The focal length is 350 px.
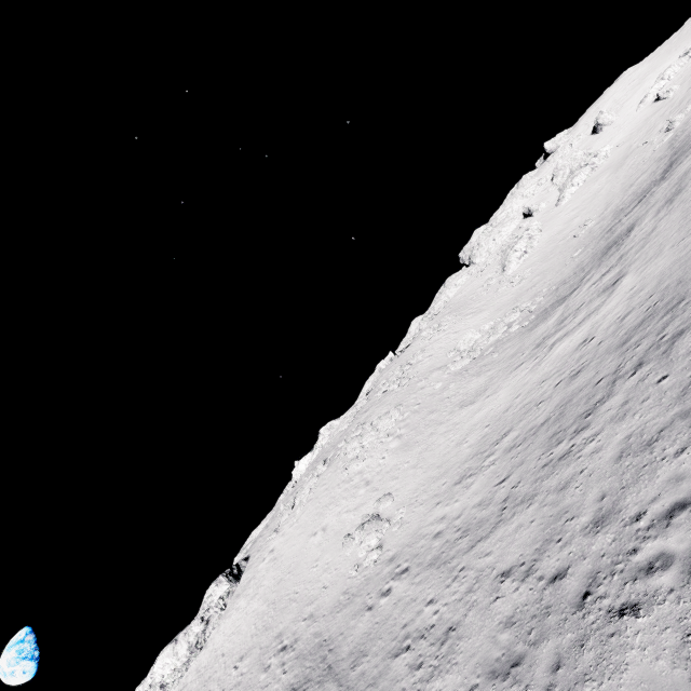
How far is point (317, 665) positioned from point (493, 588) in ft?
32.5

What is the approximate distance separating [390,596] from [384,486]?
9630 millimetres

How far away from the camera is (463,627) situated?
9.81 metres

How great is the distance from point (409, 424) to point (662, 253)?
19.2 metres

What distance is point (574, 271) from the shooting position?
30.2 metres

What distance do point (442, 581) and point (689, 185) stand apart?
91.1 ft

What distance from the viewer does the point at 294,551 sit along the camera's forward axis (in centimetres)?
2766

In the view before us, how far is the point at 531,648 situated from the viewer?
7.59 meters

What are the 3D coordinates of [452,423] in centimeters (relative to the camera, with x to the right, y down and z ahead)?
(744, 542, 2392)

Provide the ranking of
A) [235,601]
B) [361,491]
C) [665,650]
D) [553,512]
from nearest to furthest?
[665,650] < [553,512] < [361,491] < [235,601]

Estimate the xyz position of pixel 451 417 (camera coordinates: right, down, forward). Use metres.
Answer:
(7.63, 5.15, 24.78)

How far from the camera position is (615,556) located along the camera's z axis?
24.5 ft

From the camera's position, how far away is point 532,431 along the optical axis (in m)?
15.2

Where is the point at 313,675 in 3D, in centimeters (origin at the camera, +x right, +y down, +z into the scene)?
(-134, 1385, 1451)

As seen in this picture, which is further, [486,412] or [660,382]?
[486,412]

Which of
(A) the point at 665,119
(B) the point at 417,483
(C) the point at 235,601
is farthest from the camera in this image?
(A) the point at 665,119

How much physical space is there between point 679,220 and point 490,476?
17597 millimetres

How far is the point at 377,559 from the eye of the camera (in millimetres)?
17984

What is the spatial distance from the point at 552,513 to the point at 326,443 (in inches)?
1571

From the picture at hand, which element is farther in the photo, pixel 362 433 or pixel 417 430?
pixel 362 433

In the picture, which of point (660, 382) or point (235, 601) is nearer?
point (660, 382)

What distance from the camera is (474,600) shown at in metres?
10.3

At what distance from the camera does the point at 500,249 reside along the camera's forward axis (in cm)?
5834
